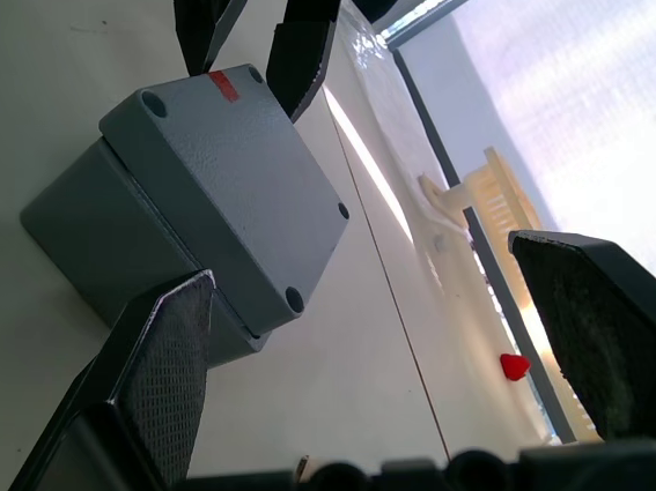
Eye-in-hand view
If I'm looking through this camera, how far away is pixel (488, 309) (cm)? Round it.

57 centimeters

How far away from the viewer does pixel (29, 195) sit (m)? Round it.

0.12 meters

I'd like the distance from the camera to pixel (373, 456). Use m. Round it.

0.23 meters

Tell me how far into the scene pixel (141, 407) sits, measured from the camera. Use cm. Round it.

6 centimeters

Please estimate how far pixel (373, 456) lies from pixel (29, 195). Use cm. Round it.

19 centimeters

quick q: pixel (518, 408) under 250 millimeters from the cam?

no

